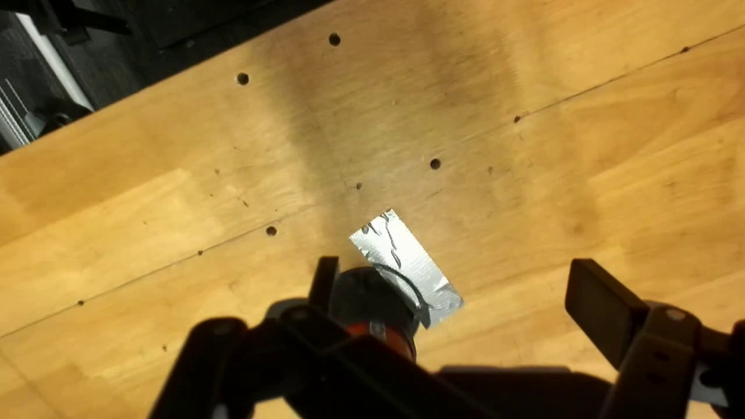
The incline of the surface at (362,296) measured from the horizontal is 84 deg.
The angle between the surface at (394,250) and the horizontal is 1 deg.
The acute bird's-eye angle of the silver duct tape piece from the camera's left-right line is 53 deg.
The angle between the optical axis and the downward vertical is 19 deg.
